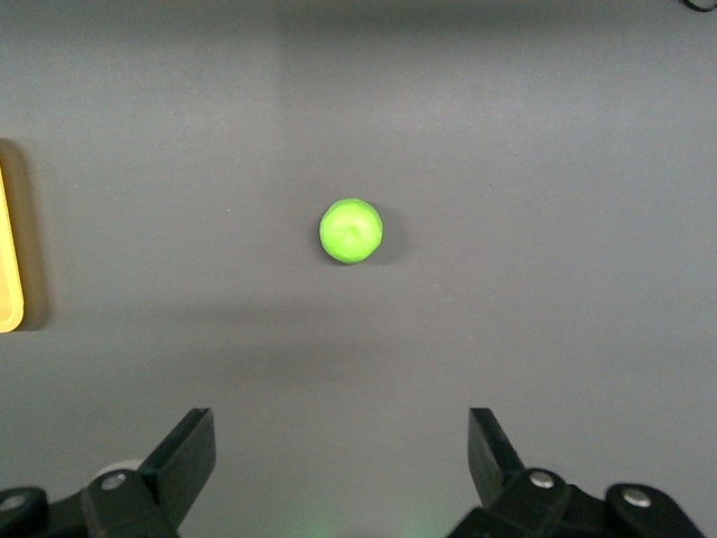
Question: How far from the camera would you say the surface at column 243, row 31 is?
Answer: 20.9 inches.

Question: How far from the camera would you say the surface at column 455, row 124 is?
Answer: 21.4 inches.

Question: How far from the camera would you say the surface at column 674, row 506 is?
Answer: 3.7 inches.

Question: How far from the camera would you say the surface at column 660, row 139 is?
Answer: 21.2 inches.

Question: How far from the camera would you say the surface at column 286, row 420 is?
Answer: 24.9 inches.

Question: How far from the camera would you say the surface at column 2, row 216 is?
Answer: 22.0 inches.

